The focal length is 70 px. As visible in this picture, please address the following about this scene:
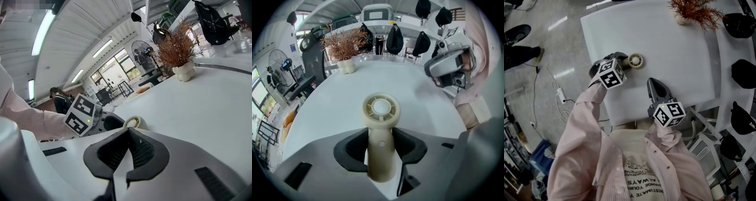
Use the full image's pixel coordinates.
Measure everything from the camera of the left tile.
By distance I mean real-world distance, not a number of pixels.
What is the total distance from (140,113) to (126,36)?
4714 mm

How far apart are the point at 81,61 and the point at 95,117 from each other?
12.003 feet

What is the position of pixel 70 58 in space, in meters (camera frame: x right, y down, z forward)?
(-2.368, -1.691, 2.246)

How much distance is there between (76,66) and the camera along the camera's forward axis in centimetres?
280.1

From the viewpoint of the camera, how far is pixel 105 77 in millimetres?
4133

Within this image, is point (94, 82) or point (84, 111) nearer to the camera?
point (84, 111)

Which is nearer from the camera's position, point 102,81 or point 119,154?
point 119,154

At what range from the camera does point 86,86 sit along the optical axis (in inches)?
169.85

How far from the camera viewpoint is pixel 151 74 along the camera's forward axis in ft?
3.508

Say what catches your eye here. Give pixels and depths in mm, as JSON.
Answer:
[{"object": "fan", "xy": [133, 123], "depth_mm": 214}]

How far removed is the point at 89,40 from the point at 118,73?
2.331 metres

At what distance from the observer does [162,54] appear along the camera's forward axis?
0.271 metres

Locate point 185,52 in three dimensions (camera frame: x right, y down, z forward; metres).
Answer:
(0.249, -0.197, 0.200)

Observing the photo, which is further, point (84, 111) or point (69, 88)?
point (69, 88)

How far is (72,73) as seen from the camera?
3.010 metres

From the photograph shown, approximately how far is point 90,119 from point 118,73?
4.239 m

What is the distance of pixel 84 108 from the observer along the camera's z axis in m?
0.167

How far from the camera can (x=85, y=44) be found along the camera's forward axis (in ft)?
6.843
